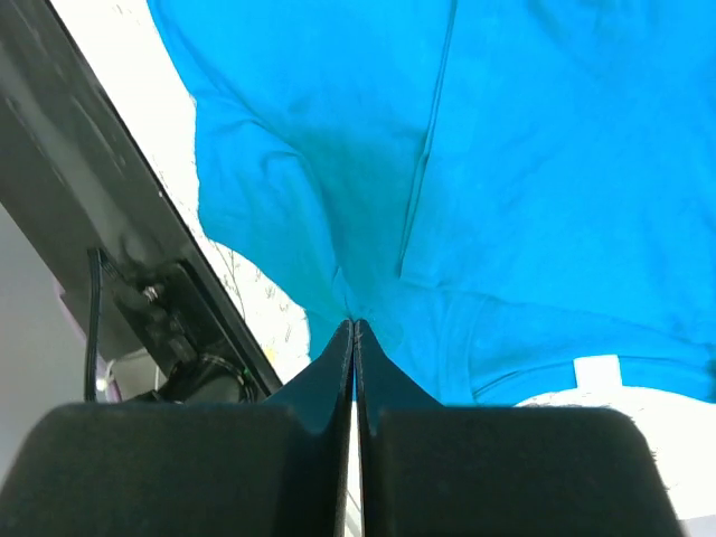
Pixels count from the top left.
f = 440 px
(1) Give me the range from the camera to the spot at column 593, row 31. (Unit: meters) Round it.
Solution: ~0.22 metres
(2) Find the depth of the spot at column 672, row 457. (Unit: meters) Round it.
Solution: ~0.31 metres
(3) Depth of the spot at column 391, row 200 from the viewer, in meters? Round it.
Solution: ~0.27 metres
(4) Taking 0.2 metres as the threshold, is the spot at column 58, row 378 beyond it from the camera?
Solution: yes
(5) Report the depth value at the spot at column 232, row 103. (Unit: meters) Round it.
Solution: ~0.25 metres
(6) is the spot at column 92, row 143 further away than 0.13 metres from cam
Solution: yes
